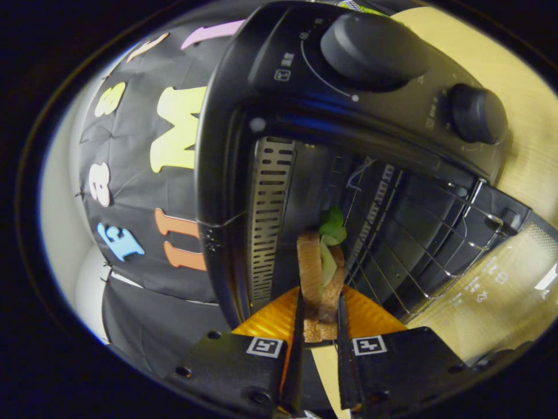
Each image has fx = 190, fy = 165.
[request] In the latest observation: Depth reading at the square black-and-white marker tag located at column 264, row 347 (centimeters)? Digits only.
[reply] 5.7
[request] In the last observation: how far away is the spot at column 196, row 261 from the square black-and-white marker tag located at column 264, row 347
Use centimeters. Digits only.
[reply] 71.8
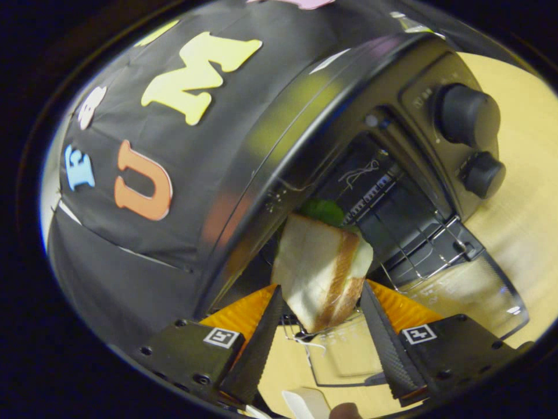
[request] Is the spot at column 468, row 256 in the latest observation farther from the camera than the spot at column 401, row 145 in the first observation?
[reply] Yes
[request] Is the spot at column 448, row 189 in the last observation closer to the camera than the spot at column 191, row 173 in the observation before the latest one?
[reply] Yes
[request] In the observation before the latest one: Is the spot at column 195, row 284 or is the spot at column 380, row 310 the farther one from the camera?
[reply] spot at column 195, row 284
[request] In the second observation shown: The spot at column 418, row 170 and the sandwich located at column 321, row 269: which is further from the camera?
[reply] sandwich located at column 321, row 269
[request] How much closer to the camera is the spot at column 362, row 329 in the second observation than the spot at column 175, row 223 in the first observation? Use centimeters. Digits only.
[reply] 47.5
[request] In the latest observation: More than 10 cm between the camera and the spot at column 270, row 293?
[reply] Yes
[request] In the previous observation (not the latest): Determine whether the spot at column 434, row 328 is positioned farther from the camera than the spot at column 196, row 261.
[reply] No
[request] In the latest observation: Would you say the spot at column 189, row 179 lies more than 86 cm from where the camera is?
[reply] No
